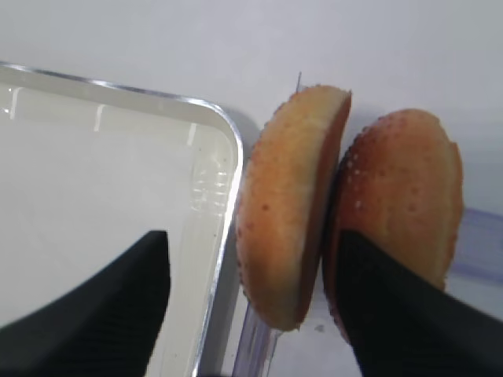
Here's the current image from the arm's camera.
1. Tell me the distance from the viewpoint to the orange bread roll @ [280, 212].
11 cm
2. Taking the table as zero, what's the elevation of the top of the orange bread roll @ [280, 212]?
10 cm
